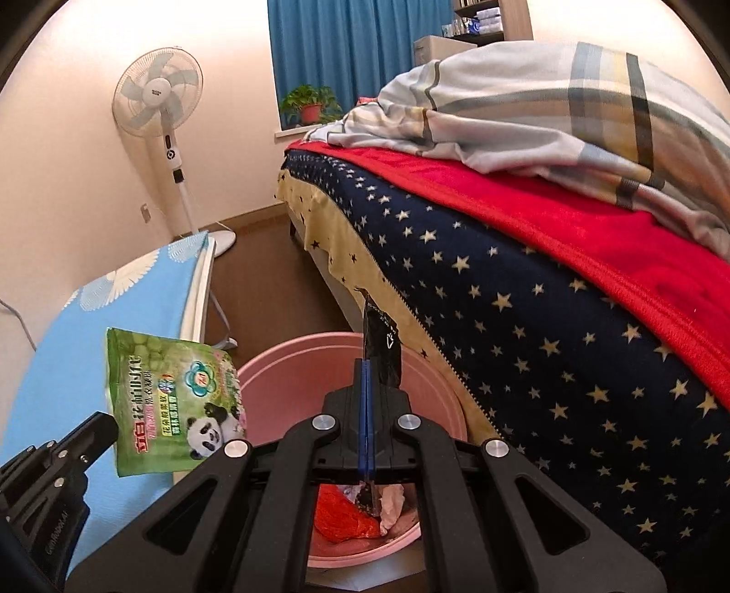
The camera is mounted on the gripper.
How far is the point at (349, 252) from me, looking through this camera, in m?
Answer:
0.412 m
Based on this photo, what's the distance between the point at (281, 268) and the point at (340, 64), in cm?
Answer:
184.1 cm
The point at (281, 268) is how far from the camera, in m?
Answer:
1.105 m
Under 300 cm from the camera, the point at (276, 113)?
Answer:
yes
